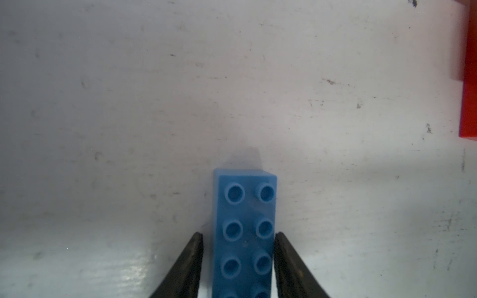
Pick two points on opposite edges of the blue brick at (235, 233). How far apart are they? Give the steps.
Physical size ≈ 3.1 cm
Endpoints: (212, 233), (274, 235)
Apparent size = sqrt((274 - 212)^2 + (235 - 233)^2) = 62 px
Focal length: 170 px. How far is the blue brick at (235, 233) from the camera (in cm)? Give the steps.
Depth = focal length * physical size / apparent size = 170 * 3.1 / 62 = 8.5 cm
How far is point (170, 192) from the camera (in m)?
0.09
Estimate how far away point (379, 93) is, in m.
0.13
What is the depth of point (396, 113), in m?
0.13
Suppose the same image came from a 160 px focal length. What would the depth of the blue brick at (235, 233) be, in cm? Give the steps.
Depth = focal length * physical size / apparent size = 160 * 3.1 / 62 = 8.0 cm
